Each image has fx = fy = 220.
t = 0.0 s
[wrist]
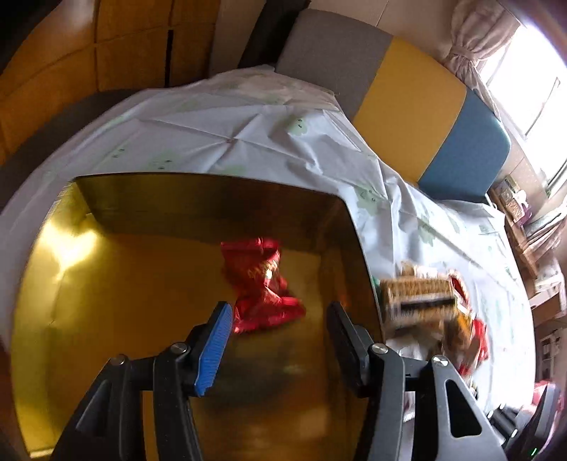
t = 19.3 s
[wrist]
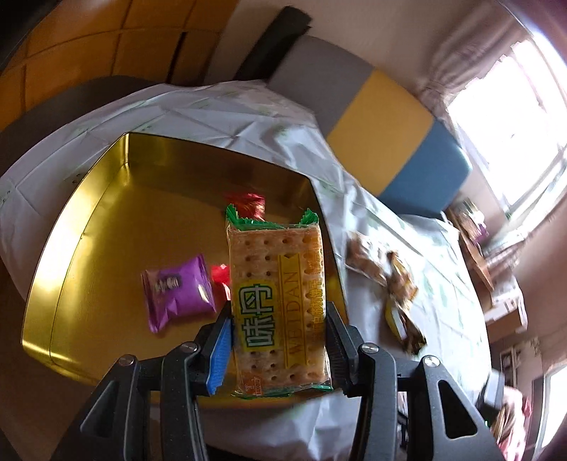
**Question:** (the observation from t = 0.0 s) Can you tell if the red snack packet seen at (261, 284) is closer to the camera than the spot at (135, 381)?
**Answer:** no

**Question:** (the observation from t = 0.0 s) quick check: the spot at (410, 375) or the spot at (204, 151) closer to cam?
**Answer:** the spot at (410, 375)

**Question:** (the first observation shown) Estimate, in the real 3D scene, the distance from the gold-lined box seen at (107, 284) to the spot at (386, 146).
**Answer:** 944 mm

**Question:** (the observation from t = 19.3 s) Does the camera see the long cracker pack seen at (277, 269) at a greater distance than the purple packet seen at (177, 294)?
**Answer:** no

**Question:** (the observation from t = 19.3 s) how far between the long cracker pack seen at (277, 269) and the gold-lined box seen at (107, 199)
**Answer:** 236 mm

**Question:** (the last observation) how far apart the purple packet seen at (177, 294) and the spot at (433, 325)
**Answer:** 466 mm

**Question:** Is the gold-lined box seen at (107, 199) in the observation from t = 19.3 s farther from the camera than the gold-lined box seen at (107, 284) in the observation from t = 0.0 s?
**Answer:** yes

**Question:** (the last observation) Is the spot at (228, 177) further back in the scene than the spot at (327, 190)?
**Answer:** no

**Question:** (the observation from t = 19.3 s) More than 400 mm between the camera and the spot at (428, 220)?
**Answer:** yes

